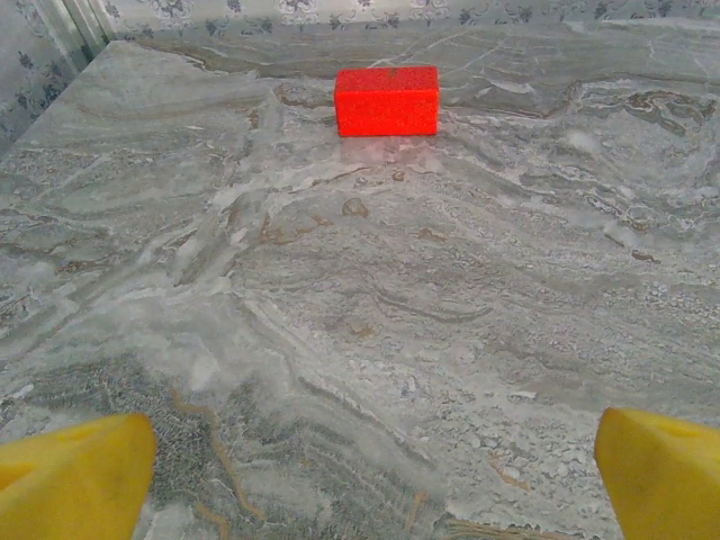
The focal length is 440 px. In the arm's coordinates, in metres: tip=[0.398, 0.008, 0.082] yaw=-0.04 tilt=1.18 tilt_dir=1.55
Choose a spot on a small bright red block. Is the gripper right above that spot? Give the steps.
Small bright red block: pixel (386, 101)
Spot straight below the gripper: (381, 514)
Error right in the picture ≈ 0.007 m
Error up in the picture ≈ 0.206 m
Picture right, in the arm's axes = (cos(yaw), sin(yaw)) = (cos(-0.04), sin(-0.04)) = (0.999, -0.040)
Picture up, in the arm's axes = (-sin(yaw), cos(yaw)) = (0.040, 0.999)
Move = error right × picture right + error up × picture up = 0.007 × (0.999, -0.040) + 0.206 × (0.040, 0.999) = (0.015, 0.206) m
New position = tip + move = (0.398, 0.008) + (0.015, 0.206) = (0.413, 0.214) m
Length of the move = √(0.015² + 0.206²) = 0.207 m
Lined up (within 0.02 m)? 0.207 ≥ 0.02, so no
